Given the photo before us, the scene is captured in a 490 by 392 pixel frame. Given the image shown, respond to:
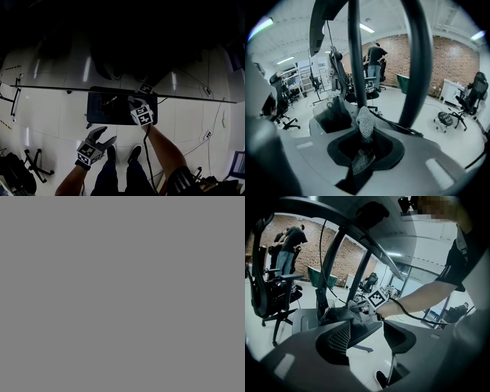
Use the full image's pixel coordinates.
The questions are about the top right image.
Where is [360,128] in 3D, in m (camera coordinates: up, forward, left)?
(-0.051, 0.089, 0.012)

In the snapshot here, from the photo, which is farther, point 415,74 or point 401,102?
point 401,102

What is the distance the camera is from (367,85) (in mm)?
798

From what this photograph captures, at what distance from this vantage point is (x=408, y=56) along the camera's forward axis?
1714 millimetres

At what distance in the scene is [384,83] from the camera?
2924mm

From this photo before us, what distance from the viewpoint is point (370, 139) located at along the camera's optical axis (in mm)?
88

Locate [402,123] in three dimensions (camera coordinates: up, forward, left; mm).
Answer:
(-74, 150, -103)

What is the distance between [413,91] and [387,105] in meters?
1.41

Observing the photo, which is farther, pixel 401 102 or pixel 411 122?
pixel 401 102

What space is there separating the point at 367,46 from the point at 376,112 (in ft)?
11.13

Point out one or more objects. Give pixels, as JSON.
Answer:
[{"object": "grey mesh cloth", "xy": [366, 123]}]

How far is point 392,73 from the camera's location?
96.42 inches

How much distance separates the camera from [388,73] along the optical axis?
2587mm

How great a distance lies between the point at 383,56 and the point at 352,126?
2.00 meters

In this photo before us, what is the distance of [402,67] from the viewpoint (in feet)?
6.80

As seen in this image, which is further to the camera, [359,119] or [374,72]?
[374,72]

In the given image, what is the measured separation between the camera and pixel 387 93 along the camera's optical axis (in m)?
2.09

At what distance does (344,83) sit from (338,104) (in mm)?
583
